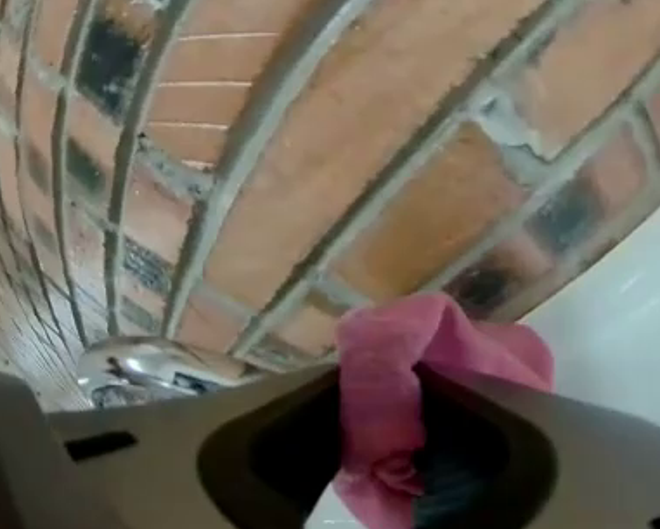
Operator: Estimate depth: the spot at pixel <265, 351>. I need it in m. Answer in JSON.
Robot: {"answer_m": 0.223}
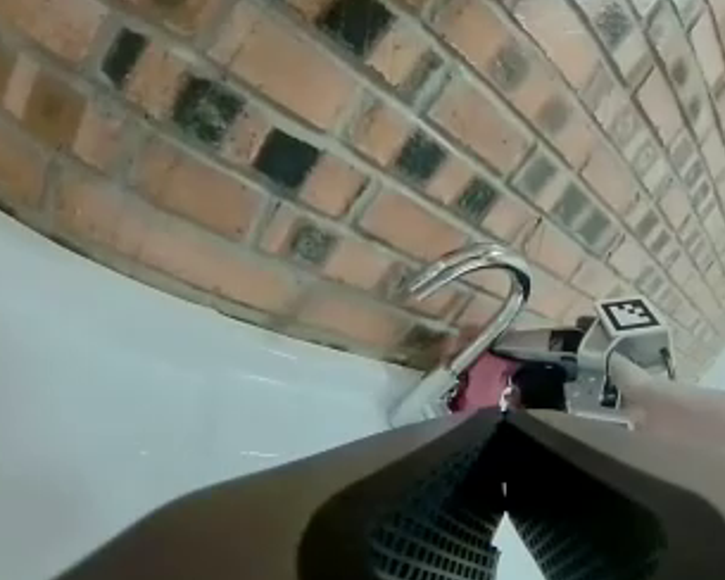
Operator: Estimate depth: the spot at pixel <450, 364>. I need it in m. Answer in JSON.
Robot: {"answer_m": 0.401}
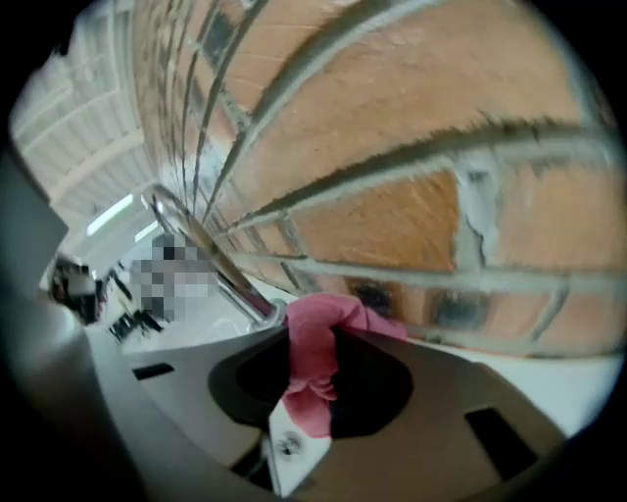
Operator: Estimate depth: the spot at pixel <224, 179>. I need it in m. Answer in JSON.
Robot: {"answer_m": 0.158}
